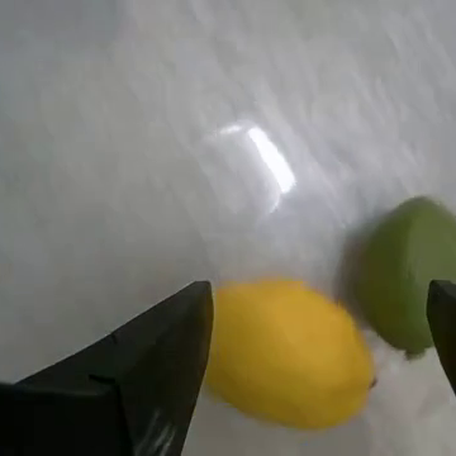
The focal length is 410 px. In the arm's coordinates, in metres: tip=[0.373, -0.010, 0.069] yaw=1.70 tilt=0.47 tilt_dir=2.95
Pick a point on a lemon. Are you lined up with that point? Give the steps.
Lemon: at (284, 351)
Going straight down, the gripper lands at: (292, 290)
Gap right in the picture ≈ -0.004 m
Gap up in the picture ≈ -0.021 m
Picture right, in the arm's axes = (cos(yaw), sin(yaw)) = (cos(1.70), sin(1.70)) = (-0.129, 0.992)
Picture up, in the arm's axes = (-sin(yaw), cos(yaw)) = (-0.992, -0.129)
Move = gap right × picture right + gap up × picture up = -0.004 × (-0.129, 0.992) + (-0.021) × (-0.992, -0.129) = (0.021, -0.001) m
Target = tip + move = (0.373, -0.010) + (0.021, -0.001) = (0.394, -0.011) m
Distance to move = √(0.021² + (-0.001)²) = 0.021 m
Lined up (within 0.02 m)? 0.021 ≥ 0.02, so no
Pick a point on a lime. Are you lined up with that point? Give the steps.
Lime: at (417, 290)
Going straight down, the gripper lands at: (292, 290)
Gap right in the picture ≈ 0.047 m
Gap up in the picture ≈ -0.001 m
Picture right, in the arm's axes = (cos(yaw), sin(yaw)) = (cos(1.70), sin(1.70)) = (-0.129, 0.992)
Picture up, in the arm's axes = (-sin(yaw), cos(yaw)) = (-0.992, -0.129)
Move = gap right × picture right + gap up × picture up = 0.047 × (-0.129, 0.992) + (-0.001) × (-0.992, -0.129) = (-0.005, 0.047) m
Target = tip + move = (0.373, -0.010) + (-0.005, 0.047) = (0.368, 0.037) m
Distance to move = √((-0.005)² + 0.047²) = 0.047 m
Lined up (within 0.02 m)? 0.047 ≥ 0.02, so no
